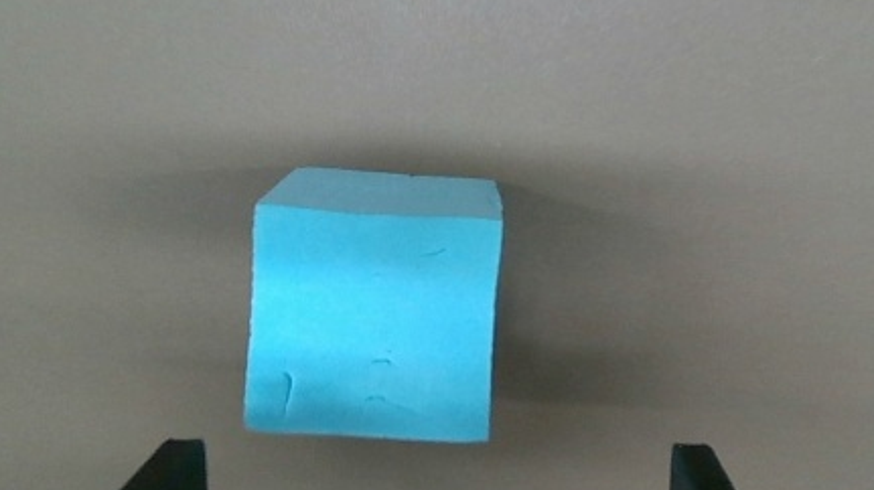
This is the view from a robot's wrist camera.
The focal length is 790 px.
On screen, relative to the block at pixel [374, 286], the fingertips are lower.
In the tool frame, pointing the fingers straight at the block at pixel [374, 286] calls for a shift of 0.018 meters to the left and 0.030 meters up.
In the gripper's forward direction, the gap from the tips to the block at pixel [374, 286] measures 0.032 meters.
